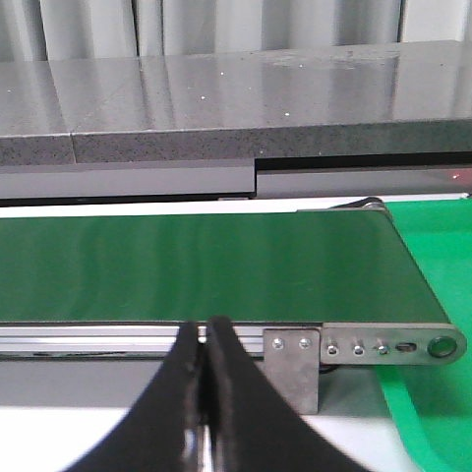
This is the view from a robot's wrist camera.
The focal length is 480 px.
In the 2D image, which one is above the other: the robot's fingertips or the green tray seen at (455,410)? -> The robot's fingertips
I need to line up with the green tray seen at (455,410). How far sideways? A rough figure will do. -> Right by 16 cm
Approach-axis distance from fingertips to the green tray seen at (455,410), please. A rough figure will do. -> 15 cm
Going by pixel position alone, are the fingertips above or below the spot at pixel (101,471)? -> Above
